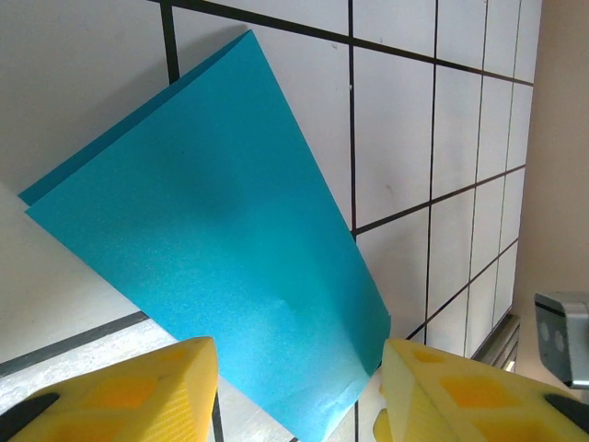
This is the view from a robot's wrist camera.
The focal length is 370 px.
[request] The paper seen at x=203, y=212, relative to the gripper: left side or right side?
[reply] Left
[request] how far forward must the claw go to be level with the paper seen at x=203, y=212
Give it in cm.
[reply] Around 5.0 cm
